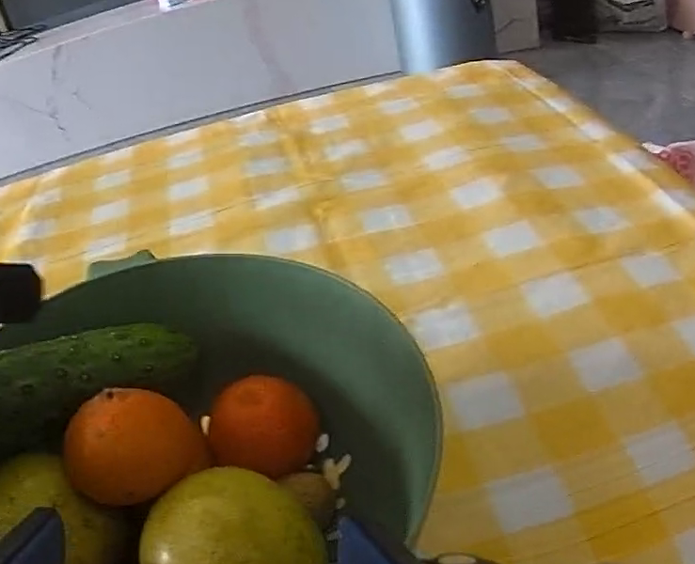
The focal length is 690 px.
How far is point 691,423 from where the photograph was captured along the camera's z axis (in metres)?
0.276

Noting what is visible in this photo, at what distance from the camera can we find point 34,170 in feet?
5.533

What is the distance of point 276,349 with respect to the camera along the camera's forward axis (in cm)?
28.4

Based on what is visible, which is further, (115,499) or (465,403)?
(465,403)

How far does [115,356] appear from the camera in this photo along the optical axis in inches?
9.95

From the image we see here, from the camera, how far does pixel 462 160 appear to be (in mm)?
484

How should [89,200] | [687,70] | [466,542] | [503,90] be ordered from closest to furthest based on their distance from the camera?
[466,542]
[89,200]
[503,90]
[687,70]

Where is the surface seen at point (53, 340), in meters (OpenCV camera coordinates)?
(-0.111, 0.021, 0.251)

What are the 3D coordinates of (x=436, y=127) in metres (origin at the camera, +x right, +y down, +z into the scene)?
(0.071, -0.119, 0.536)

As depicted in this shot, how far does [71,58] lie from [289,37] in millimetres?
537

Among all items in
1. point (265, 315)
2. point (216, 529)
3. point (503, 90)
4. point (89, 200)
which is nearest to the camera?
point (216, 529)

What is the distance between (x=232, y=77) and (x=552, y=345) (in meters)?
1.531

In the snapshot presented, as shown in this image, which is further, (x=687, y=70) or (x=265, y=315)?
(x=687, y=70)

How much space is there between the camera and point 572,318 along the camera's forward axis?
1.114 ft

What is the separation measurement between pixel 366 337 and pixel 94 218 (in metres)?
0.327

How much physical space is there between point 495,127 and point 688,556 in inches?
14.37

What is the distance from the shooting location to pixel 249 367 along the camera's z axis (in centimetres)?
28.9

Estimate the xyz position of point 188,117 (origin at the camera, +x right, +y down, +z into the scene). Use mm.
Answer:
(-390, -422, 1734)

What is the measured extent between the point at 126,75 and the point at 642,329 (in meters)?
1.571

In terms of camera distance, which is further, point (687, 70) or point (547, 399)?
point (687, 70)

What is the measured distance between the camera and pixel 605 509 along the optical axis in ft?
0.818

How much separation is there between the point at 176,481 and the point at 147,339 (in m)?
0.068

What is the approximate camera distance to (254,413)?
10.20 inches
